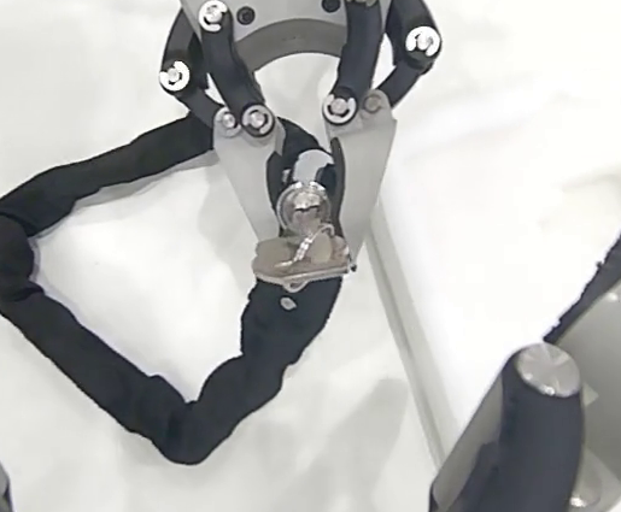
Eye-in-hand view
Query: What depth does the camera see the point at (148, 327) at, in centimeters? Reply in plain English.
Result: In camera coordinates, the point at (148, 327) has a depth of 30.5 centimeters.
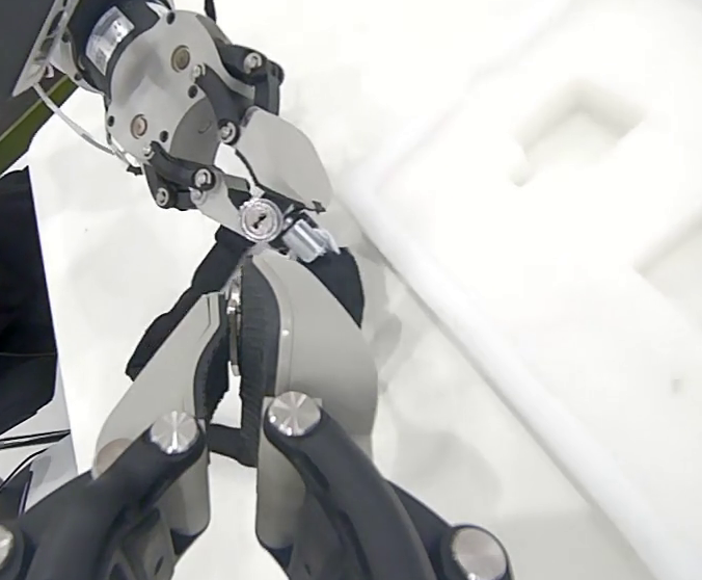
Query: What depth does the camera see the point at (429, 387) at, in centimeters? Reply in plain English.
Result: In camera coordinates, the point at (429, 387) has a depth of 28.8 centimeters.
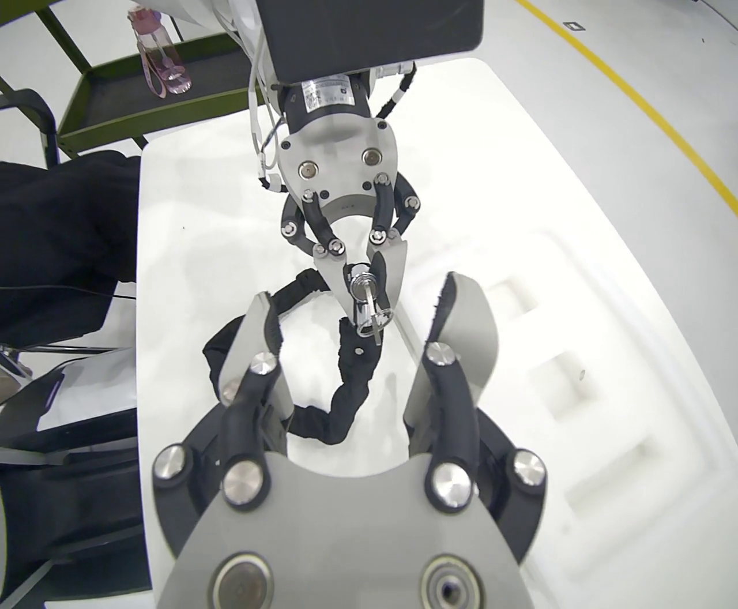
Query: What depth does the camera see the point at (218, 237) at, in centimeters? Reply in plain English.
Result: In camera coordinates, the point at (218, 237) has a depth of 36.4 centimeters.
